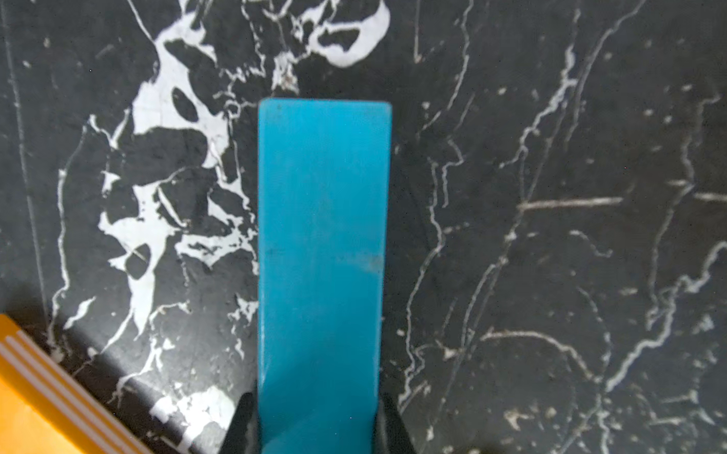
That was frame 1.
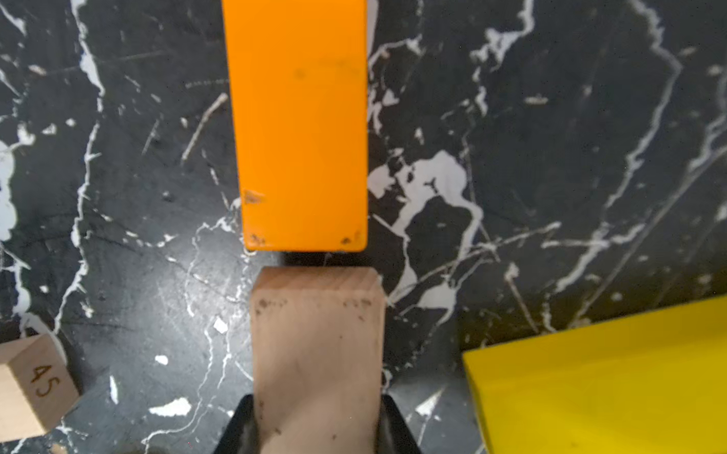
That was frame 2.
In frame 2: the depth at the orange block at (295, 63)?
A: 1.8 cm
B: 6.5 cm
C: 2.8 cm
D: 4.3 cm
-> B
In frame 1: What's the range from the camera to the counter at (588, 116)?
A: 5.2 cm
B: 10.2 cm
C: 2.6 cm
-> B
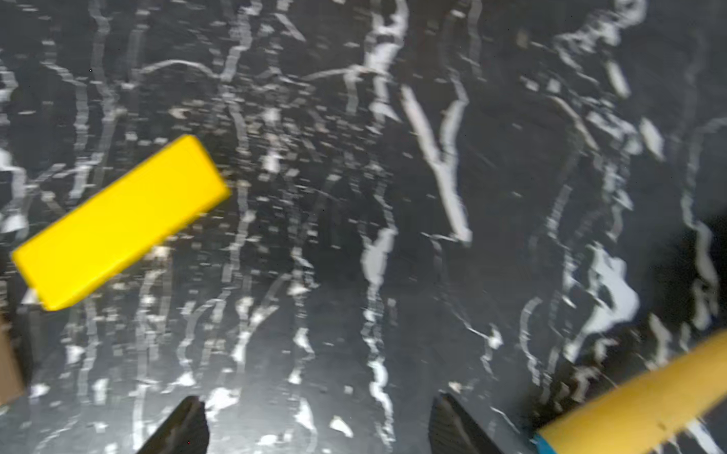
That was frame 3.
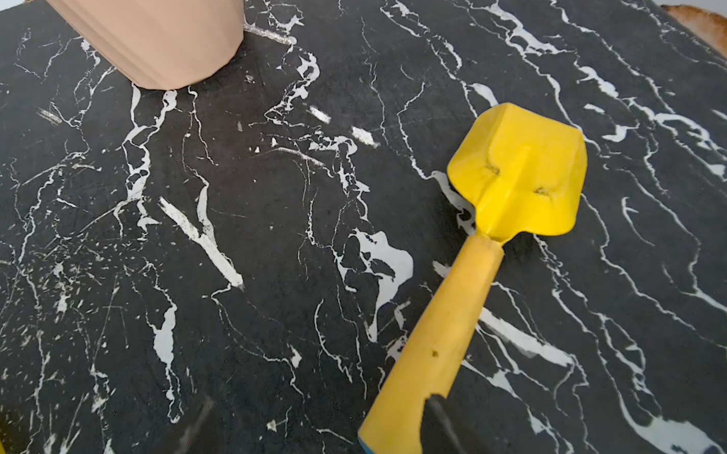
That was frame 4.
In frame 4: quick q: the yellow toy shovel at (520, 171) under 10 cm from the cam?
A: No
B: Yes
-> A
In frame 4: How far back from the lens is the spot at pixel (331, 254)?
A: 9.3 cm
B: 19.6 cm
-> B
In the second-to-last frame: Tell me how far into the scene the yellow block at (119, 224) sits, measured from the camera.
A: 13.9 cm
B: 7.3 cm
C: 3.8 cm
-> A
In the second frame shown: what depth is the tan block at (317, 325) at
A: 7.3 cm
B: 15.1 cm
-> A
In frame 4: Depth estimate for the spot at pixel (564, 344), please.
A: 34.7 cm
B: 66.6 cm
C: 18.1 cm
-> C
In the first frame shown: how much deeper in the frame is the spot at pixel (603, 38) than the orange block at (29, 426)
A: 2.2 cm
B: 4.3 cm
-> A
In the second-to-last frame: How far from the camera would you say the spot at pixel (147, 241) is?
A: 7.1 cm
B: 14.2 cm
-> B
